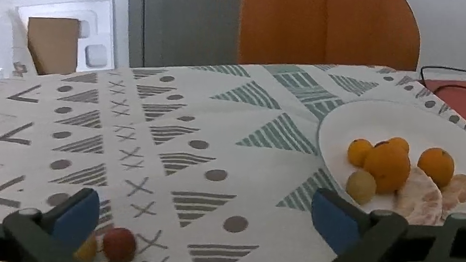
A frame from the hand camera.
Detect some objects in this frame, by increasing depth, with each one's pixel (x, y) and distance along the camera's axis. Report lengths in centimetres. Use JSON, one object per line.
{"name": "yellow round fruit", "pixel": [361, 185], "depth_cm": 26.0}
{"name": "orange fruit", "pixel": [389, 166], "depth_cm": 26.9}
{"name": "orange fruit", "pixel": [436, 163], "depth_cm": 28.3}
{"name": "orange fruit", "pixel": [358, 149], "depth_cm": 30.6}
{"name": "brown cardboard piece", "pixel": [53, 42], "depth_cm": 153.3}

